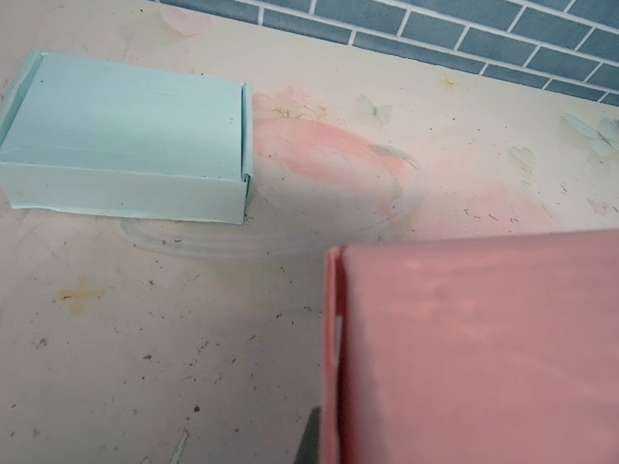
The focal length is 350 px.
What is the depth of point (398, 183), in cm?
35.5
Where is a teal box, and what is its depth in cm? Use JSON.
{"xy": [111, 138], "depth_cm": 23.9}
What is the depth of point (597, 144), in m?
0.513
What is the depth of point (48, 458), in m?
0.178
